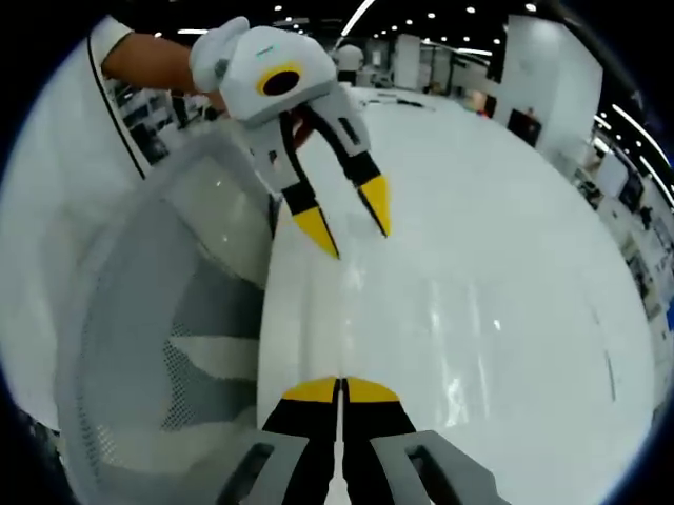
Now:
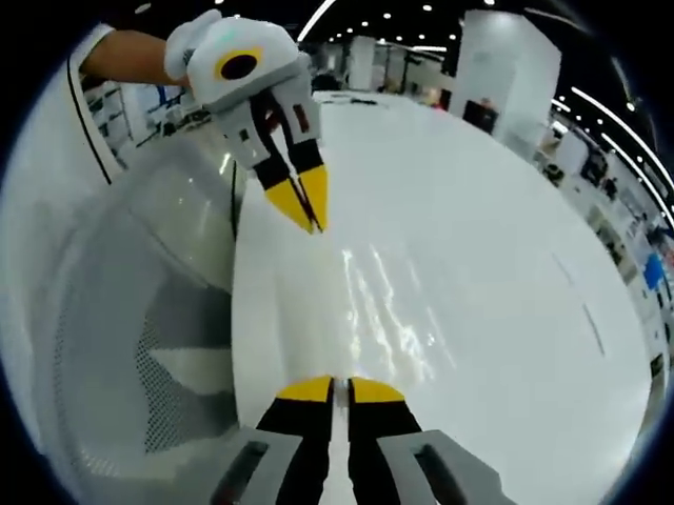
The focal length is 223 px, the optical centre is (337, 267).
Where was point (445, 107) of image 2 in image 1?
[490, 114]
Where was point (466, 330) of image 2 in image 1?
[484, 356]
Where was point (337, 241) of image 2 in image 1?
[374, 251]
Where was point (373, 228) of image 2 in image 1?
[410, 242]
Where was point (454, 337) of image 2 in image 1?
[472, 361]
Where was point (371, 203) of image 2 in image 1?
[410, 214]
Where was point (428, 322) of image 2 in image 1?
[450, 344]
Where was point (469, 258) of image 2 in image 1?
[499, 282]
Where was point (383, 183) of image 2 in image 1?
[425, 194]
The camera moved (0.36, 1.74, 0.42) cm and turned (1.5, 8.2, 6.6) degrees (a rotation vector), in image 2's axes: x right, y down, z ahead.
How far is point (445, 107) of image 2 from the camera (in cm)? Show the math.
Match in image 1: (490, 114)
Lens distortion: too large to triangulate
Depth ≈ 202.9 cm
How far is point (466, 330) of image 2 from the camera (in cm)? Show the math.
Match in image 1: (484, 356)
Lens distortion: too large to triangulate
Depth ≈ 21.0 cm
